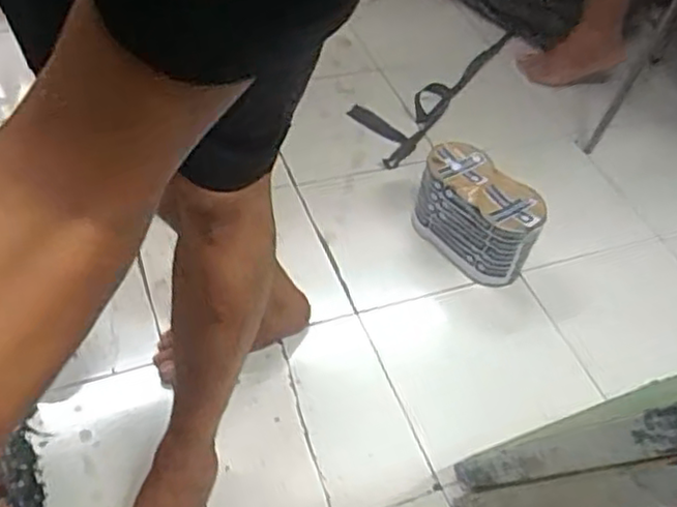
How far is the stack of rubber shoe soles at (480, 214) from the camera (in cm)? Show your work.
Opposite edges: (422, 173), (529, 253)
Real size ≈ 22.3 cm
Apparent size = √((529 - 422)² + (253 - 173)²) = 134 px
Focal length ≈ 710 px
Distance from the camera = focal length × real size / apparent size = 710 × 22.3 / 134 = 118.2 cm
